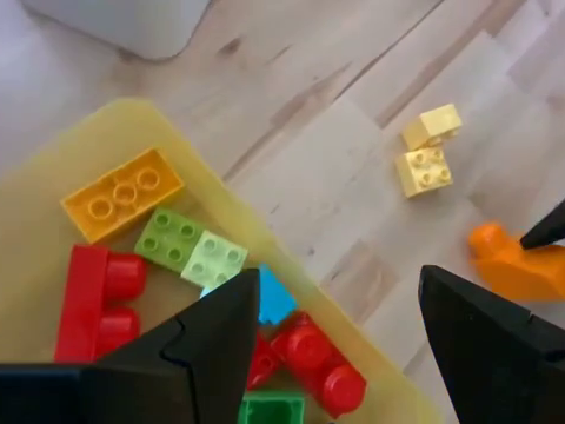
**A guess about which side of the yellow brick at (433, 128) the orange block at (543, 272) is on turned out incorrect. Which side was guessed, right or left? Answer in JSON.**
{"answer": "left"}

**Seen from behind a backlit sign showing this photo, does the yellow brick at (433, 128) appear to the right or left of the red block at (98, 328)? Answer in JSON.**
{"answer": "left"}

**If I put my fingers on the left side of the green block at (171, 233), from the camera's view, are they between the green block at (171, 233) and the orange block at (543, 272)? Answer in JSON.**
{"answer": "no"}

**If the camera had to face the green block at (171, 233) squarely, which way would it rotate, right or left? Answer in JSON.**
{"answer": "left"}

